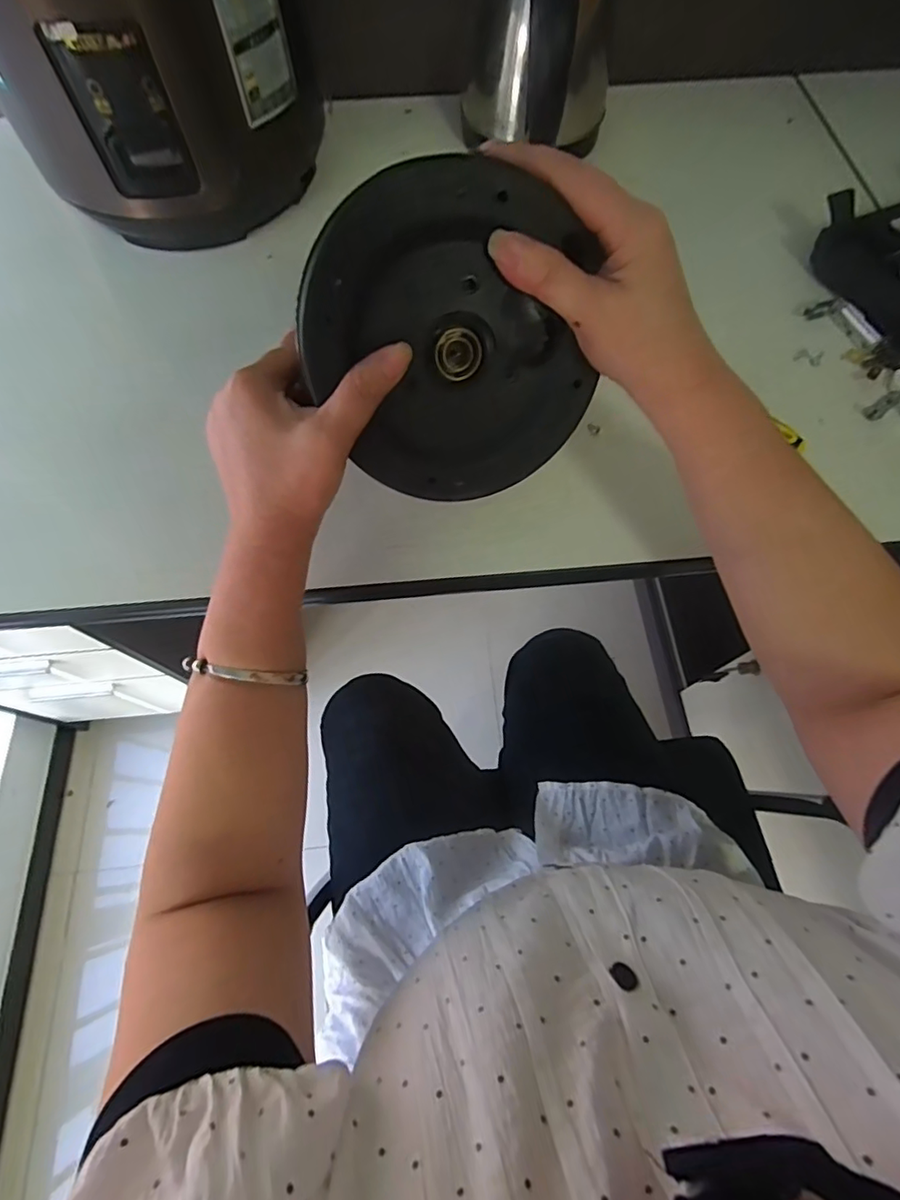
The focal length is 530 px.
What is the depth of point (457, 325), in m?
0.26
